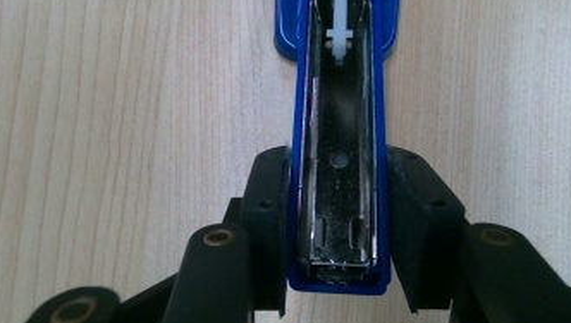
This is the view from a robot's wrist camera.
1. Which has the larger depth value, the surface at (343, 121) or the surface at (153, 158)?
The surface at (153, 158)
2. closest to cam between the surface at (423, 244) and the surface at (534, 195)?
The surface at (423, 244)
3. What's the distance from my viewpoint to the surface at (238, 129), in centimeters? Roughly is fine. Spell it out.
Sixteen centimetres
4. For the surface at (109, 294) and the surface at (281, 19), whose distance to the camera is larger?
The surface at (281, 19)
